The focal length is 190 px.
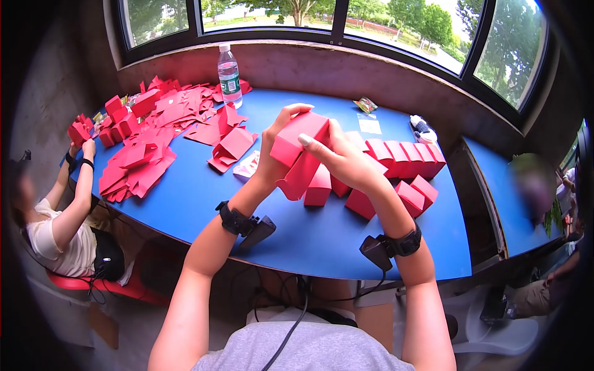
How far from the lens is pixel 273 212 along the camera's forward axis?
389 millimetres

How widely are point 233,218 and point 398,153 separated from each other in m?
0.383

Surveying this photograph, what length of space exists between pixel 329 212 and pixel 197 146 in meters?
0.397

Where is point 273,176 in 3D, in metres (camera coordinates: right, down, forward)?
(-0.039, 0.001, 0.280)

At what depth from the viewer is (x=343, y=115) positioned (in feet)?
1.937

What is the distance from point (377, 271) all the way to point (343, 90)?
618mm

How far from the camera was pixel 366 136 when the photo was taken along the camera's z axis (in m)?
0.538

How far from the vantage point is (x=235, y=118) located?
520 mm

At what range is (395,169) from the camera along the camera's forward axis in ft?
1.310

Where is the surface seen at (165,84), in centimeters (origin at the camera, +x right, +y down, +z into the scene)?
(-58.6, -39.8, 60.7)

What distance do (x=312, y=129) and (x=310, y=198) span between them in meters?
0.163

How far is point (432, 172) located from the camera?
412 millimetres

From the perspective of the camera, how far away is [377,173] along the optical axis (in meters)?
0.237

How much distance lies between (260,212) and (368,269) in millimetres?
251

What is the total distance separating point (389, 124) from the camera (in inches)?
23.12

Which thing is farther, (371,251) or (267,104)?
(267,104)

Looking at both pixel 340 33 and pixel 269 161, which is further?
pixel 340 33

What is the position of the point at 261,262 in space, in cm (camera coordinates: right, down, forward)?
(-7.1, 16.0, 32.5)

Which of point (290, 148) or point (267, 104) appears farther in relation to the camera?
point (267, 104)

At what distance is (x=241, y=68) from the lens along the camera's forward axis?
0.631 metres

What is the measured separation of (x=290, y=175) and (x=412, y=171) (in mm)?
323
